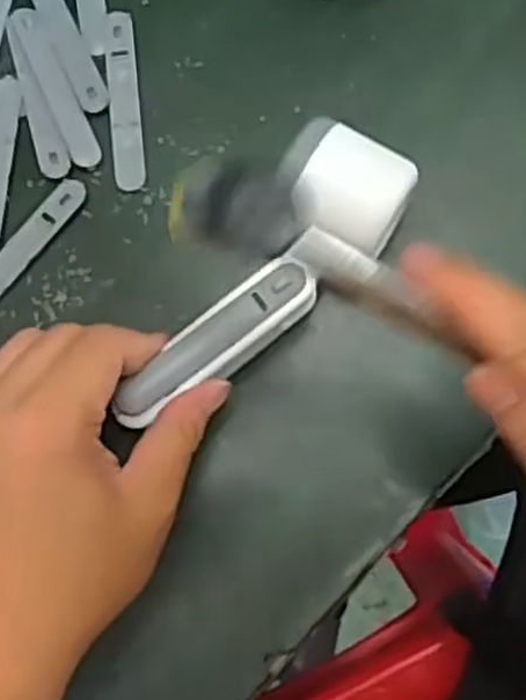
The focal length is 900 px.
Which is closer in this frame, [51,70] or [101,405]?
[101,405]

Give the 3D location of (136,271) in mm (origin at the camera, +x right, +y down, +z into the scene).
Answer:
(-62, -39, 443)

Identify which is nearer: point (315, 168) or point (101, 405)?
point (101, 405)

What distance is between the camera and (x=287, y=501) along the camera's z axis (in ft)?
1.353

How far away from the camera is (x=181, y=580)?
0.408m

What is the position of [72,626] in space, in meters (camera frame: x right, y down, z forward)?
(-0.068, 0.098, 0.332)

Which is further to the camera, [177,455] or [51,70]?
[51,70]

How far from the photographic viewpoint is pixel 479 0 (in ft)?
1.487

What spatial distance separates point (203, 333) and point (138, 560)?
9.7 cm

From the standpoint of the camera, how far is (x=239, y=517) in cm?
41.0

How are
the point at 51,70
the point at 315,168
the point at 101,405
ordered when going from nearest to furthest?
the point at 101,405 < the point at 315,168 < the point at 51,70

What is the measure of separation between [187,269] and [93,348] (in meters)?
0.096

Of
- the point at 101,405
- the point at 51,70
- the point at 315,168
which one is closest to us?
the point at 101,405

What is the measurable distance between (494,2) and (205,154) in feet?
0.552

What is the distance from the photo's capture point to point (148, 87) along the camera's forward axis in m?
0.454

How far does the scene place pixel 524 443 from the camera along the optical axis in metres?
0.281

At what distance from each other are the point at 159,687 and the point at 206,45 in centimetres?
30.9

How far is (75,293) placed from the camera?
44.0cm

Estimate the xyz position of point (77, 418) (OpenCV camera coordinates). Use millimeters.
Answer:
(-68, 25, 335)

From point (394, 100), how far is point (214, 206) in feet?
0.336

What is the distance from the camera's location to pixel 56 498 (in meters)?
0.330

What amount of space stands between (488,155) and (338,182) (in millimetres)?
80

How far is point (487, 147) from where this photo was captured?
42.1 cm
